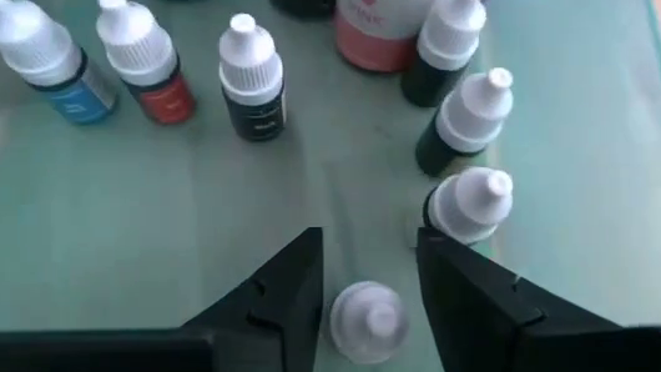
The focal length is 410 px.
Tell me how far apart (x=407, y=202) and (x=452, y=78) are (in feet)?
0.151

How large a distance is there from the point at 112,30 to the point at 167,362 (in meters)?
0.105

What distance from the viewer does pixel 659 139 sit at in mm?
160

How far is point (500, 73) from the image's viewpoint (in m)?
0.105

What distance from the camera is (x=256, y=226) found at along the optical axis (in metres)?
0.138

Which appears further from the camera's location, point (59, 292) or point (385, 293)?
point (59, 292)

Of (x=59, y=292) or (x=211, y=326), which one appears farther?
(x=59, y=292)

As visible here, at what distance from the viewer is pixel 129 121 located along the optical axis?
148mm

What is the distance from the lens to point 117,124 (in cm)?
14.7

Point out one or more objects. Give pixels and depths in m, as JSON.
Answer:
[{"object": "green tray", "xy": [579, 96], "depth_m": 0.164}, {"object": "white cap", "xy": [369, 315], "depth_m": 0.095}]

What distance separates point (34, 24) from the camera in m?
0.109

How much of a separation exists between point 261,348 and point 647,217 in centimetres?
16.1

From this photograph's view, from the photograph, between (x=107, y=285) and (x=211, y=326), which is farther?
(x=107, y=285)

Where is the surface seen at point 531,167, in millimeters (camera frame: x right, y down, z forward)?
(76, -7, 152)

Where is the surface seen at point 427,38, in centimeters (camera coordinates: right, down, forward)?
(3.1, -4.7, 12.7)

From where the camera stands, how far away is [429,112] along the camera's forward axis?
157 millimetres

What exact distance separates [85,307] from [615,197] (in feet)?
0.616

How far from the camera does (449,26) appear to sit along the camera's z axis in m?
0.118
